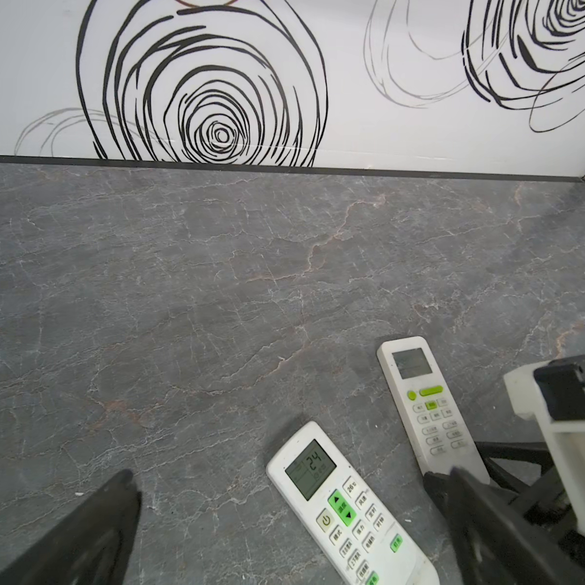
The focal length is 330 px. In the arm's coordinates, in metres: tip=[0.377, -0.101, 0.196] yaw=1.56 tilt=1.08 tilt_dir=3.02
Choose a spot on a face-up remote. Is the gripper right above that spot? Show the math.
Face-up remote: at (435, 425)
Where the gripper would land: (237, 521)
Gap right in the image ≈ 0.173 m
Gap up in the image ≈ 0.069 m
Image right, in the arm's axes = (cos(yaw), sin(yaw)) = (cos(1.56), sin(1.56)) = (0.011, 1.000)
Image up, in the arm's axes = (-sin(yaw), cos(yaw)) = (-1.000, 0.011)
Move = gap right * image right + gap up * image up = 0.173 * (0.011, 1.000) + 0.069 * (-1.000, 0.011) = (-0.067, 0.174) m
New position = tip + move = (0.377, -0.101) + (-0.067, 0.174) = (0.310, 0.073) m
Length of the move = sqrt((-0.067)^2 + 0.174^2) = 0.186 m
Lined up (within 0.02 m)? 0.186 >= 0.02, so no
